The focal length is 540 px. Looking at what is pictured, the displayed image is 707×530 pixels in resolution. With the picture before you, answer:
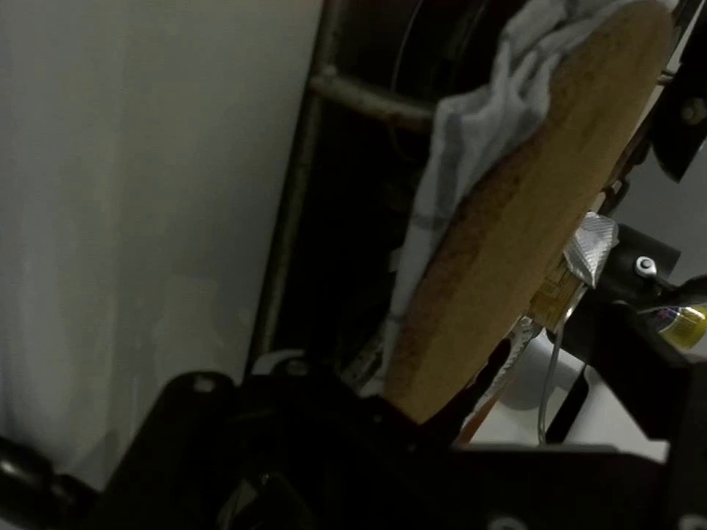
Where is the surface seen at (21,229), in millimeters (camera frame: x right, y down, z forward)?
(-58, -6, 96)

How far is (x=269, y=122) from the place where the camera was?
5.12 inches

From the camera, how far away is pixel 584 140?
0.561ft

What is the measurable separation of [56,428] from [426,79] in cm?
14.8

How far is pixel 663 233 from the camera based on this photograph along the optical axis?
28.64 inches

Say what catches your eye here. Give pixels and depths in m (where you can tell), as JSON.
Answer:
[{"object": "towel", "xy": [475, 140], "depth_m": 0.119}, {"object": "board", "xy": [519, 221]}]

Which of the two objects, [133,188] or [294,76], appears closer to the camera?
[133,188]

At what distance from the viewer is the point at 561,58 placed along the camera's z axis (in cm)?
13.9

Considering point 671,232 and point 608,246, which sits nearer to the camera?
point 608,246

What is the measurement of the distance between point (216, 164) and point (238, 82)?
0.061 ft

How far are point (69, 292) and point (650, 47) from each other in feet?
0.60

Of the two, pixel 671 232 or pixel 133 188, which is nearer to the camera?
pixel 133 188

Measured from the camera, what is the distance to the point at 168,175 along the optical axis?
113mm

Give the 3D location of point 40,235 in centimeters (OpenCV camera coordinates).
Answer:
(-5.6, -0.5, 9.8)

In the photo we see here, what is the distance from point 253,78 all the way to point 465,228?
0.06 m

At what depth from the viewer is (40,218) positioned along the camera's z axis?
97 mm

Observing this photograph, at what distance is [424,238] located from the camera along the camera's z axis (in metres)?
0.14

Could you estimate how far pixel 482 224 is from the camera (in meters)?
0.14
